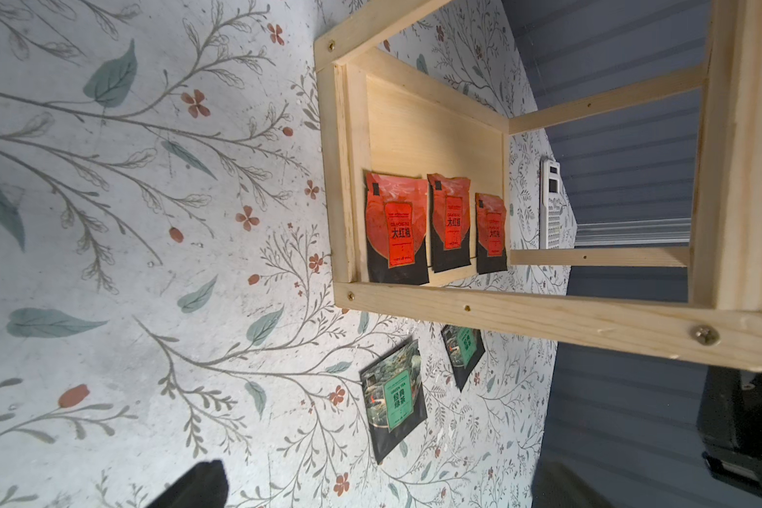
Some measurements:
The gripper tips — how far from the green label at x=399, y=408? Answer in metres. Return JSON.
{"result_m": 0.236}
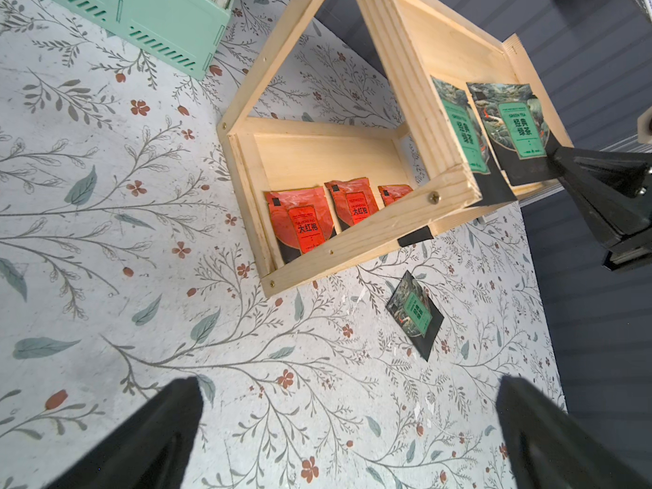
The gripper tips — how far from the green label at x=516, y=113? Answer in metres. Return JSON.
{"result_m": 0.286}
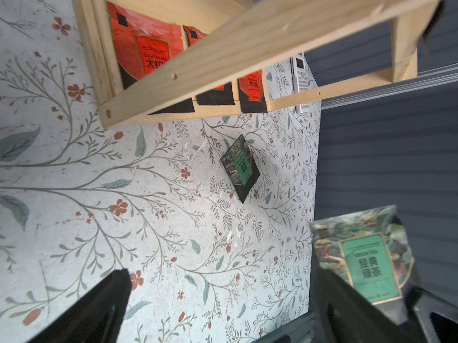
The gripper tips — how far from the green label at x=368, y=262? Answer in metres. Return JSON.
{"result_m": 0.147}
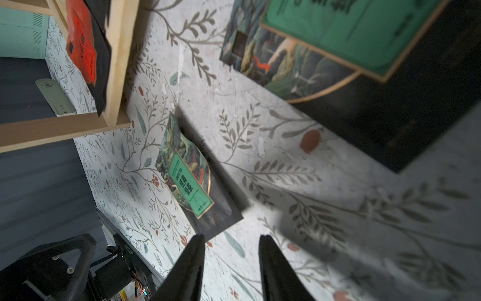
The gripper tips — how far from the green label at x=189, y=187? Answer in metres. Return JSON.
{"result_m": 0.060}
